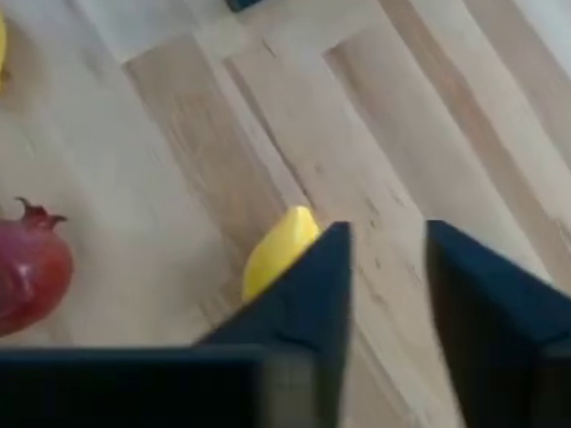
If x were measured rightward from the left edge, which of the dark red pomegranate and the image centre would have the higher x, the object or the centre?
=> The centre.
To keep the dark red pomegranate in view, which half of the photo should you cover, the left or right?
=> Right.
